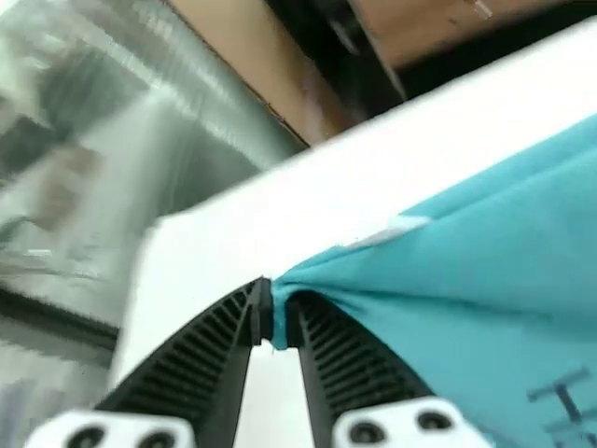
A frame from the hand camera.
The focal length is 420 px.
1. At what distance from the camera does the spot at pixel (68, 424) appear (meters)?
0.071 m.
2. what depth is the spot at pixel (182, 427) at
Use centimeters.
7.1 cm.
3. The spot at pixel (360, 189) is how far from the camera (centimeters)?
42.3 cm.
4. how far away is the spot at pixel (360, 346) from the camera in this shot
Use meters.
0.096 m.
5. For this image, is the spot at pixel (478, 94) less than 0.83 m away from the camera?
Yes.
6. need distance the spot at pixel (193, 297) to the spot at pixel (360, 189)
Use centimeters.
21.3 cm.
